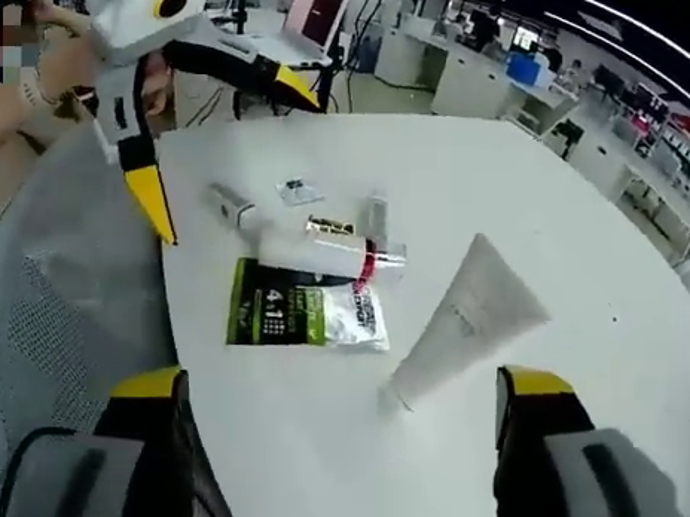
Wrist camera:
(1) Taking depth into account, what's the distance between pixel <269, 184> and pixel <204, 449>?
A. 0.689 m
B. 0.369 m
C. 2.406 m
D. 1.287 m
Solution: B
(2) how far is pixel <408, 345> from pixel <140, 260> in real life
A. 0.320 m
B. 0.620 m
Solution: A
(3) Has pixel <600, 179> got more than 4 m of space between it and the camera?
A. Yes
B. No
Solution: B
(4) Does pixel <204, 449> fall at a range of less than 0.51 m from the camera?
A. Yes
B. No
Solution: A
(5) how far away is pixel <427, 64> from the camera in this shot
A. 7.881 m
B. 2.026 m
C. 3.186 m
D. 5.011 m
Solution: C
(6) is pixel <549, 461> more distant from the lens than pixel <140, 260>
A. No
B. Yes
Solution: A
(7) how far away is pixel <269, 184> from the camera in this shot
A. 0.226 m
B. 0.455 m
C. 0.056 m
D. 0.112 m
Solution: B
(8) Pixel <408, 345>: less than 0.13 m from camera?
A. Yes
B. No
Solution: B
